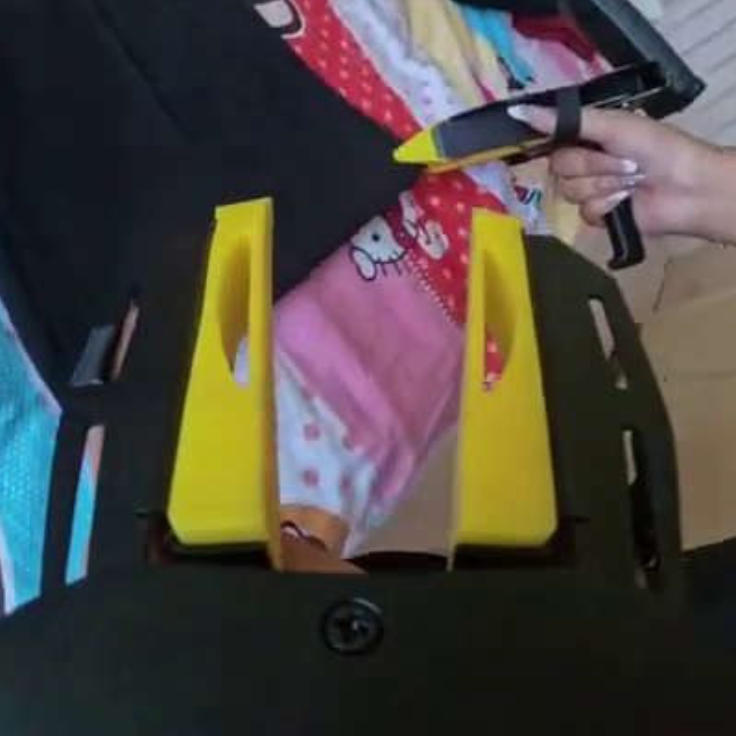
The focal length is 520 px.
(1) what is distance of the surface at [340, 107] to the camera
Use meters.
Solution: ~0.488 meters.
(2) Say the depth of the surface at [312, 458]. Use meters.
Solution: ~0.377 meters.
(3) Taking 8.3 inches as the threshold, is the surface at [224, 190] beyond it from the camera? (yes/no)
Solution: Yes.
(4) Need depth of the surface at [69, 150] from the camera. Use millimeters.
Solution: ~307 millimeters.
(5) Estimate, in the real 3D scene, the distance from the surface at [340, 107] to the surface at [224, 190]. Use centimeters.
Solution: ~18.6 centimeters.
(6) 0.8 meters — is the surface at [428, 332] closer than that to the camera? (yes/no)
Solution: Yes.
